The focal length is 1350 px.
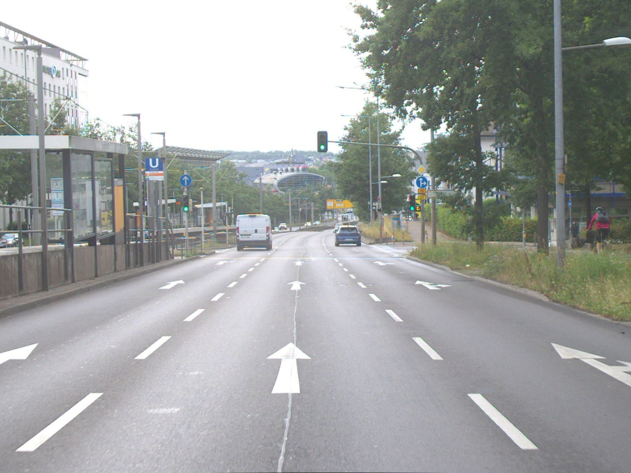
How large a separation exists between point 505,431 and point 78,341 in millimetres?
8357

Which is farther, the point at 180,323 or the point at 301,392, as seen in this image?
the point at 180,323

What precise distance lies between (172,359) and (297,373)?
1.85m

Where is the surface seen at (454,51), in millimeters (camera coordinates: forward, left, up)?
(34798, -3571, 4738)

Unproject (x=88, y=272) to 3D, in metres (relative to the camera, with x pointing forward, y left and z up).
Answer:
(32.28, 5.41, -0.84)

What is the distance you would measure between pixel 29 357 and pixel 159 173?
38.4 metres

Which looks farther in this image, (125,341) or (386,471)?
(125,341)

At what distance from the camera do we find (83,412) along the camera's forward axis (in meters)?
10.9

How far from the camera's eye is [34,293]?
85.0 ft

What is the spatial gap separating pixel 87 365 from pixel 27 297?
11.4m

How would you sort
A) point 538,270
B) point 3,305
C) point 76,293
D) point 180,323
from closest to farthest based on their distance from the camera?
point 180,323 < point 3,305 < point 76,293 < point 538,270

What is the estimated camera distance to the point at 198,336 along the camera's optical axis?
17.9 meters

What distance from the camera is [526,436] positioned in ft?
31.6

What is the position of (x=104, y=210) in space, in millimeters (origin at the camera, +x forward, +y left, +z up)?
(35087, 5477, 677)

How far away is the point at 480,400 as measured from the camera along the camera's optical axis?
11.6 m

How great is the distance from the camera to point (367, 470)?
27.3 ft

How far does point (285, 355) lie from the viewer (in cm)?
1541

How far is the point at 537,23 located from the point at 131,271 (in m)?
13.4

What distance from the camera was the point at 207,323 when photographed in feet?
66.7

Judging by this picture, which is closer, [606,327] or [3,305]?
[606,327]

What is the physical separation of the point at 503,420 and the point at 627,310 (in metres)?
11.5

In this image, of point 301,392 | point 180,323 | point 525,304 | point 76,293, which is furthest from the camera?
point 76,293

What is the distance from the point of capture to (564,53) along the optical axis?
3262 centimetres
